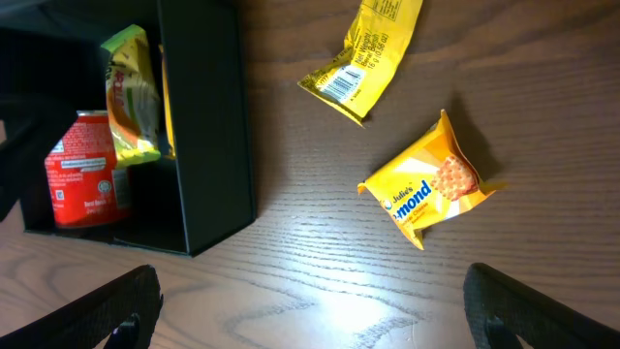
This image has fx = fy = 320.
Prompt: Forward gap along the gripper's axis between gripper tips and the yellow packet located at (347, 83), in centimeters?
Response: The forward distance from the fingertips along the gripper's axis to the yellow packet located at (347, 83) is 12.7 cm.

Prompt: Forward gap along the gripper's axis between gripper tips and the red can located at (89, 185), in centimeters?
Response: The forward distance from the fingertips along the gripper's axis to the red can located at (89, 185) is 17.0 cm.

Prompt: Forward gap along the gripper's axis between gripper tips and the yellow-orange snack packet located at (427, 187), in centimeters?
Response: The forward distance from the fingertips along the gripper's axis to the yellow-orange snack packet located at (427, 187) is 10.2 cm.

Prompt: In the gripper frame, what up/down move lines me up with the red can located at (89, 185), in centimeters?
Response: The up/down offset of the red can located at (89, 185) from the tool axis, in the gripper's own frame, is 5.2 cm down.

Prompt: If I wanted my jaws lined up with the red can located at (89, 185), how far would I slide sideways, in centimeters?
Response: The lateral offset of the red can located at (89, 185) from the gripper fingertips is 19.1 cm left.

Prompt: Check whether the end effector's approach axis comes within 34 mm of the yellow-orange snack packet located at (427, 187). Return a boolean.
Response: false

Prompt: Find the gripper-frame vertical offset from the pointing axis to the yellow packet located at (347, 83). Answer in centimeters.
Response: For the arm to point straight at the yellow packet located at (347, 83), its up/down shift in the tool frame is 4.1 cm up.

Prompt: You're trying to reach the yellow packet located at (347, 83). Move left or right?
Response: The side of the gripper that the yellow packet located at (347, 83) is on is the right.

